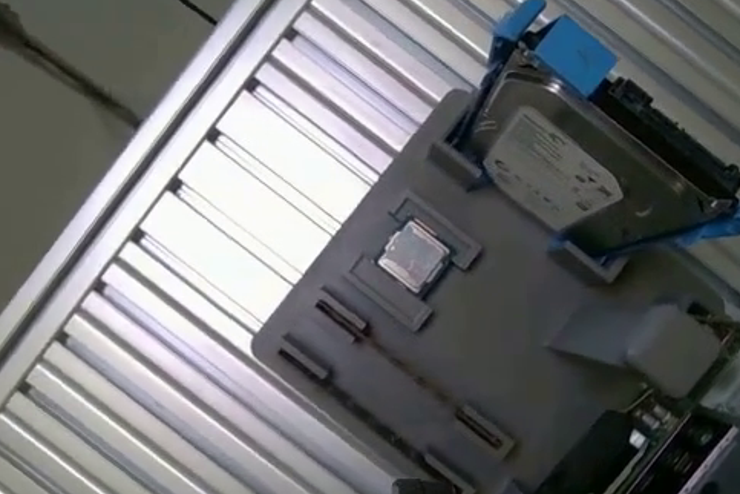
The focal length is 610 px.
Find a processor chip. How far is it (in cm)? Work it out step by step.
Pixel: (414, 258)
Opposite edges: (390, 237), (436, 275)
Apparent size = sqrt((436 - 390)^2 + (275 - 237)^2) = 60 px
Actual size: about 3.5 cm
Distance from the camera = focal length * actual size / apparent size = 610 * 3.5 / 60 = 35.6 cm
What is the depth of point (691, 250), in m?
0.37
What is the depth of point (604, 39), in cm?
37.0
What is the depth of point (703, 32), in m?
0.37
